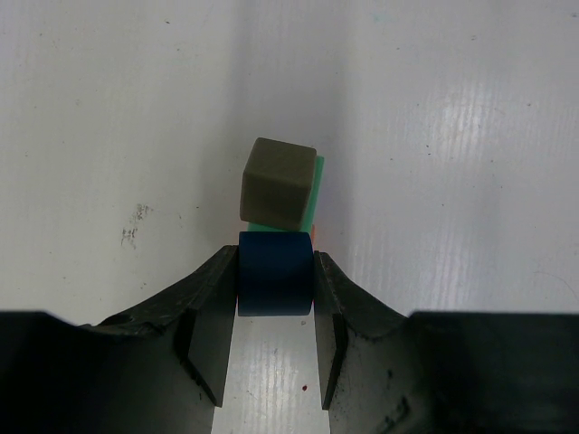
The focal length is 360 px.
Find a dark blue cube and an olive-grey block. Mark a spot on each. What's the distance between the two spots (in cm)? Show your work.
Dark blue cube: at (276, 259), depth ≈ 14.4 cm
Olive-grey block: at (278, 174), depth ≈ 14.8 cm
Difference across the image ≈ 3.5 cm
Depth difference = 14.8 − 14.4 = 0.4 cm
Straight-line distance = √(difference across the image² + depth difference²) = √(3.5² + 0.4²) = 3.5 cm
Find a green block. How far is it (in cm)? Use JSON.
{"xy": [310, 212], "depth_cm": 16.7}
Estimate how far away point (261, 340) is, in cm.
21.0
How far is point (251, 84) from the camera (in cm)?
20.9
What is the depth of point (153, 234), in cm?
20.8
